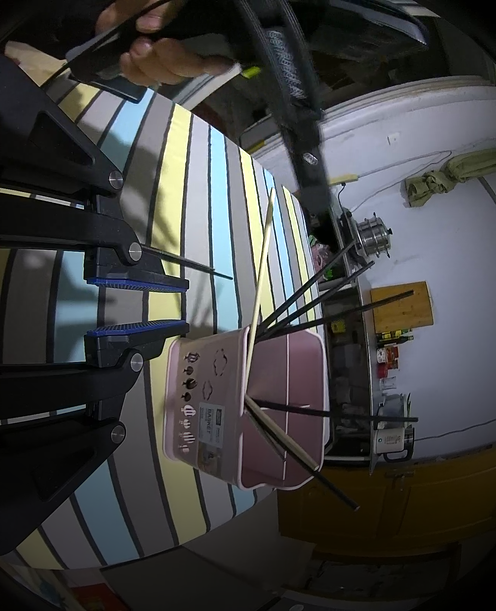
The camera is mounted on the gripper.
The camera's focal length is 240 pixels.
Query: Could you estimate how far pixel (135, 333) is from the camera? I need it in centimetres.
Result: 7.8 cm
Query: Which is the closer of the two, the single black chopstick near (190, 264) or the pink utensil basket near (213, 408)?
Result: the pink utensil basket
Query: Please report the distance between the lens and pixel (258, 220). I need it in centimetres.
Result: 47.1 cm
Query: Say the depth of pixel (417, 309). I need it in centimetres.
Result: 119.9 cm
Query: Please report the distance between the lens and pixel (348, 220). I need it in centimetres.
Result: 121.9 cm
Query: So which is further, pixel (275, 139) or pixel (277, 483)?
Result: pixel (275, 139)
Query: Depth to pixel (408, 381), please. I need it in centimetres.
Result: 119.4 cm
